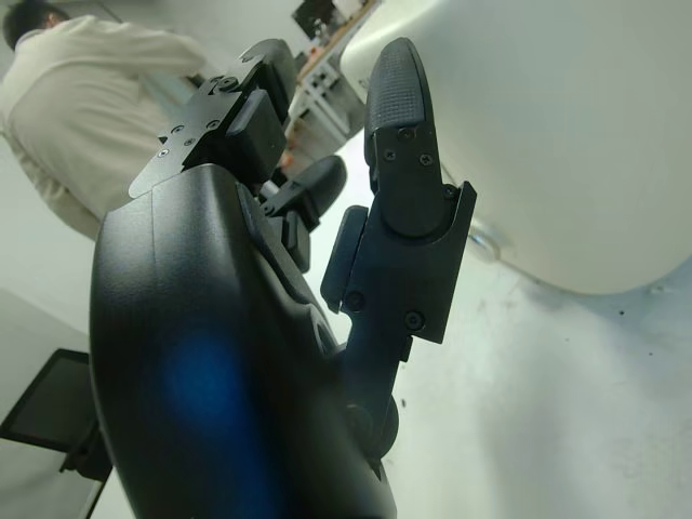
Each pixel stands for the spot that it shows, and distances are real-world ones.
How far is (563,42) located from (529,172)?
0.028m

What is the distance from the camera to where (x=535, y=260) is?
10.3 centimetres

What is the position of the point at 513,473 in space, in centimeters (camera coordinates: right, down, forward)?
(5.0, 6.4, 9.1)

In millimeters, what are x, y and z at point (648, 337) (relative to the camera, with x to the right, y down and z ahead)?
(87, 24, 89)

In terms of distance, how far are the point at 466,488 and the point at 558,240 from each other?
0.259ft

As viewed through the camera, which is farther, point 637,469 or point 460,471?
point 460,471

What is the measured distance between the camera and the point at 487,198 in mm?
93

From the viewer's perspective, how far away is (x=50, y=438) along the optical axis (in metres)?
0.567

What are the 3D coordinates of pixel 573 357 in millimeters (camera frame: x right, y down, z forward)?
(73, 33, 99)

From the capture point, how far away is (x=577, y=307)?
107 mm

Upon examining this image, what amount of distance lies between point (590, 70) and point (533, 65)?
0.44 inches

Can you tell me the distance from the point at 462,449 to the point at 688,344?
0.069 m

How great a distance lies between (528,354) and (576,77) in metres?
0.085

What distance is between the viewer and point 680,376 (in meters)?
0.078

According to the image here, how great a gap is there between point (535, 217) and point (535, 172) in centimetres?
1.5

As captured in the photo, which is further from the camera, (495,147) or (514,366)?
(514,366)

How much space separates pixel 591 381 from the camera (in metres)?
0.092

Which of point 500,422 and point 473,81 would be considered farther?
point 500,422

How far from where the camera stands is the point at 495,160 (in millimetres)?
81

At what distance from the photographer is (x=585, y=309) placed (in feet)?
0.344

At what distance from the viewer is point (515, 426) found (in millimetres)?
98
